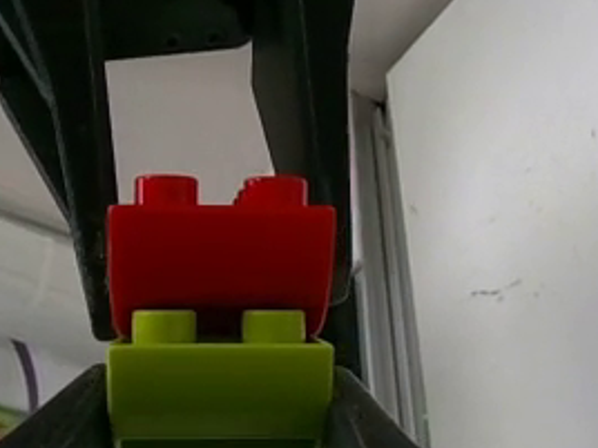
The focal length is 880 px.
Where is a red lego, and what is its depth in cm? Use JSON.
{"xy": [257, 252], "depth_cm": 12.4}
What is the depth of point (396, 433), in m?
0.109
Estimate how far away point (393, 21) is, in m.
0.707
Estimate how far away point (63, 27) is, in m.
0.143
